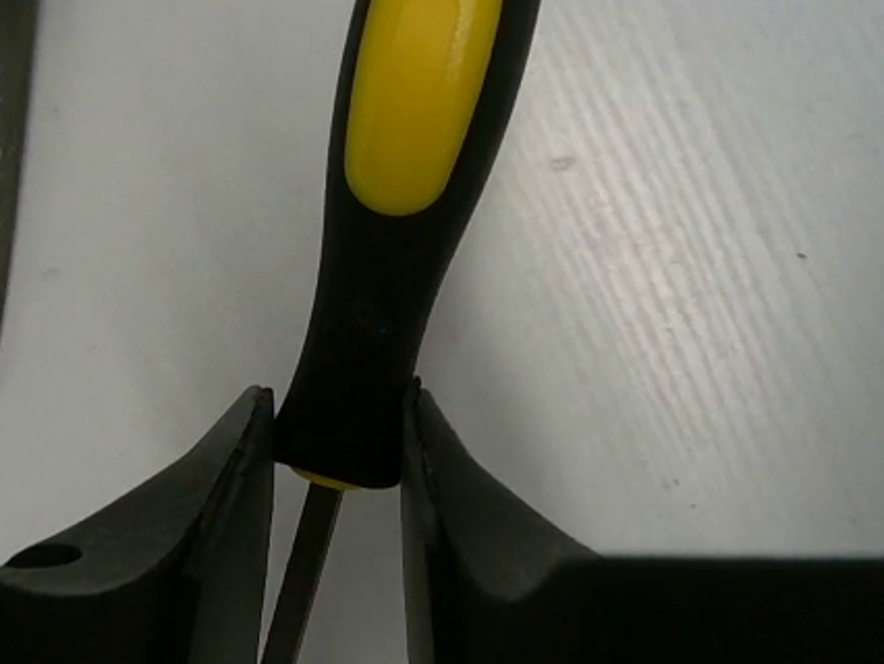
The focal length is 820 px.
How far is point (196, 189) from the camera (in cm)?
23.3
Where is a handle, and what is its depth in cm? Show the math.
Location: (428, 79)
Edges: (331, 133), (485, 175)
Apparent span = √((485 - 331)² + (175 - 133)²) = 160 px
Physical span ≈ 2.5 cm
Distance = focal length · physical span / apparent span = 820 · 2.5 / 160 = 12.8 cm
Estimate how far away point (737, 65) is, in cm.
20.7
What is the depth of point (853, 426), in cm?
20.8
